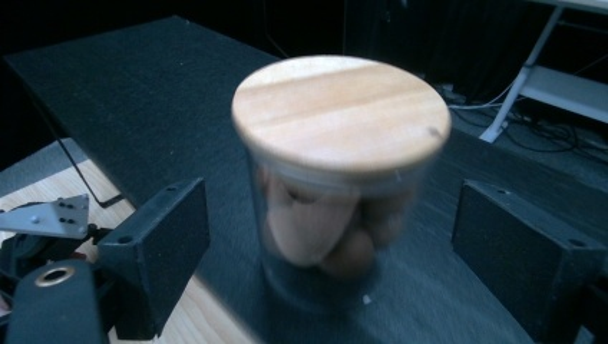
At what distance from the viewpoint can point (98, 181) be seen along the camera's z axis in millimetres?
496
